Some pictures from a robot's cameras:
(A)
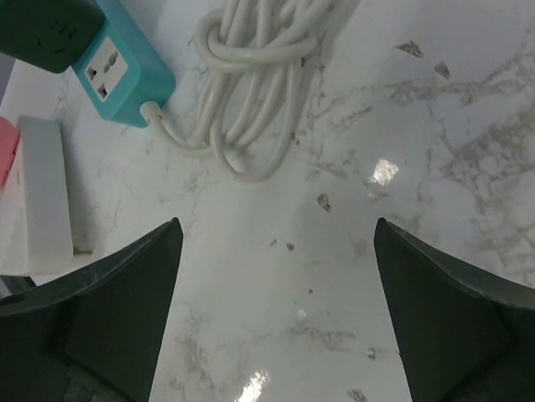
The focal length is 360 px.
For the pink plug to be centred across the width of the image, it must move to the right.
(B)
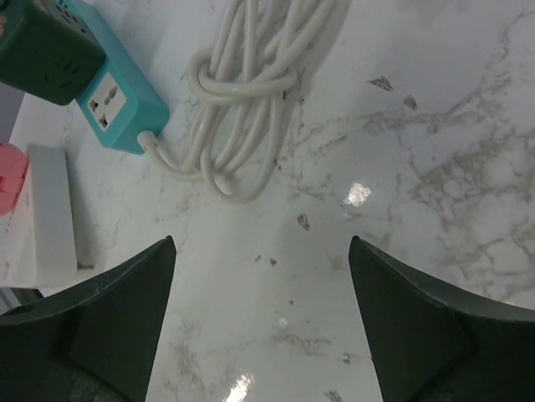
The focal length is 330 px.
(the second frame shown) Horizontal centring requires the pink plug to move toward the right.
